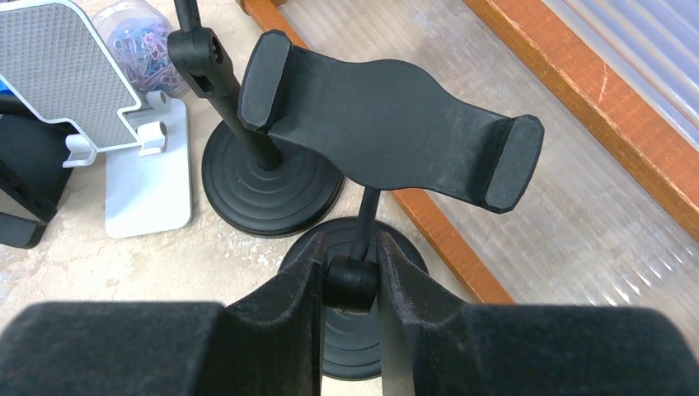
the clamp stand at (x=273, y=185) L/R of the jaws	left
the clamp stand at (x=273, y=185) along-axis distance ahead of gripper	10 centimeters
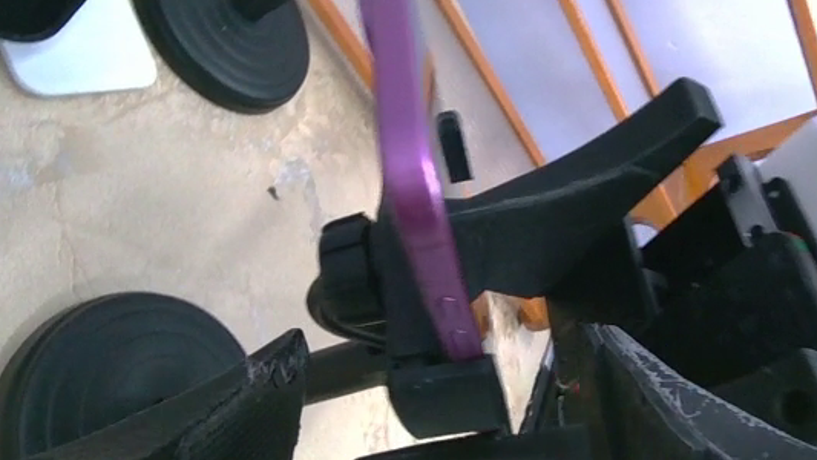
the stand at (x=216, y=8) L/R of the jaws	left
the stand at (x=216, y=8) along-axis distance ahead of gripper	24 centimeters
